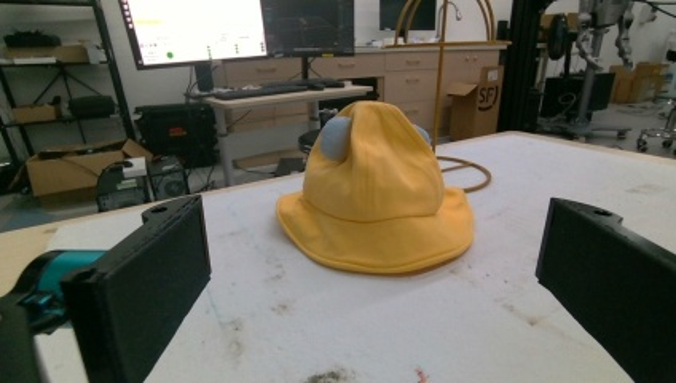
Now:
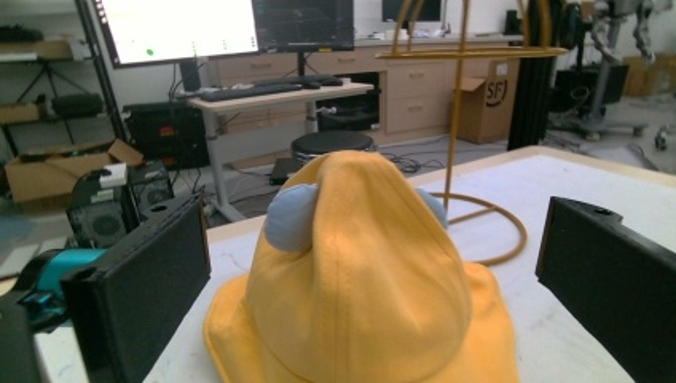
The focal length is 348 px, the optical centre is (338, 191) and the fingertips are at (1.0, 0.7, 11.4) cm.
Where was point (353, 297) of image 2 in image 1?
[375, 169]
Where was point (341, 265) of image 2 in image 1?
[368, 154]
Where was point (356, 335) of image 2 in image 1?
[377, 188]
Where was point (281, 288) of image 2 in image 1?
[330, 176]
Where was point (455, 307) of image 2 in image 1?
[433, 183]
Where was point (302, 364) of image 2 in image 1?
[346, 209]
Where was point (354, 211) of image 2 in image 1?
[373, 132]
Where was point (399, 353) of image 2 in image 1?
[401, 200]
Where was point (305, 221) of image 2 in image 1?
[345, 136]
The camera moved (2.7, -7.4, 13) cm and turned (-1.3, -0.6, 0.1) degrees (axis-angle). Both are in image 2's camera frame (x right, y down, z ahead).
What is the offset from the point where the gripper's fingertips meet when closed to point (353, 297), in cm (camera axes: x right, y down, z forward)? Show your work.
Match in image 1: (375, 169)
Lens distortion: small
Without the rotation = (375, 169) rotated by (1.3, 0.6, -0.1) degrees = (379, 161)
Parallax in y = 161 - 297 = -136 px
Pixels from centre = 161 - 191 = -30 px
Depth = (focal length × move down - pixels from centre × move ahead) / parallax = (348 × (-7.4) - (-30) × 13) / (-136) = (-2575.2 - (-390)) / (-136) = -2185.2 / (-136) = 16.1 cm
Right of the camera = (x - centre x) × depth / focal length = (353 - 338) × 16.1 / 348 = 0.7 cm
Down from the camera = (y - centre y) × depth / focal length = (297 - 191) × 16.1 / 348 = 4.9 cm
Offset = (right, down, depth) - fingertips = (0.7, 4.9, 16.1) - (1.0, 0.7, 11.4) = (-0.3, 4.2, 4.7) cm
Is that point where the fingertips would close? no
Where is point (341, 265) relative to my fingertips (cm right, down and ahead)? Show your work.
Match in image 1: (368, 154)
Lens distortion: small
Without the rotation = (368, 154) rotated by (1.3, 0.6, -0.1) degrees = (372, 146)
Parallax in y = 146 - 265 = -119 px
Pixels from centre = 146 - 191 = -45 px
Depth = (focal length × move down - pixels from centre × move ahead) / parallax = (348 × (-7.4) - (-45) × 13) / (-119) = (-2575.2 - (-585)) / (-119) = -1990.2 / (-119) = 16.7 cm
Right of the camera = (x - centre x) × depth / focal length = (341 - 338) × 16.7 / 348 = 0.1 cm
Down from the camera = (y - centre y) × depth / focal length = (265 - 191) × 16.7 / 348 = 3.6 cm
Offset = (right, down, depth) - fingertips = (0.1, 3.6, 16.7) - (1.0, 0.7, 11.4) = (-0.9, 2.9, 5.3) cm
Is that point where the fingertips would close? no
